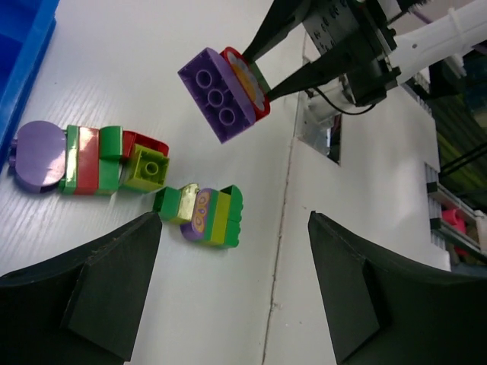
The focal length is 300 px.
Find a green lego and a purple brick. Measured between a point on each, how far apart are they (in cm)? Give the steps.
Green lego: pixel (112, 133), depth ~ 30.2 cm
Purple brick: pixel (210, 80), depth ~ 22.0 cm
Difference in the image plane ~ 11.3 cm
Depth difference = 30.2 - 22.0 = 8.2 cm
Distance = sqrt(difference in the image plane**2 + depth difference**2) = sqrt(11.3**2 + 8.2**2) = 14.0 cm
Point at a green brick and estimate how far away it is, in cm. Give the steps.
Pixel: (166, 201)
Edge pixels: (163, 219), (169, 187)
Span in the image = sqrt((169 - 163)**2 + (219 - 187)**2) = 33 px
Actual span ~ 3.7 cm
Distance from the camera = focal length * actual span / span in the image = 300 * 3.7 / 33 = 33.6 cm
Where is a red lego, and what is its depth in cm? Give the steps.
Pixel: (88, 152)
Edge pixels: (85, 194), (91, 128)
Span in the image = sqrt((91 - 85)**2 + (194 - 128)**2) = 66 px
Actual span ~ 6.7 cm
Distance from the camera = focal length * actual span / span in the image = 300 * 6.7 / 66 = 30.5 cm
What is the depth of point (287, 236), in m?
0.46
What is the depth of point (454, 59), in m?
1.31
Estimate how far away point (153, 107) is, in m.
0.38
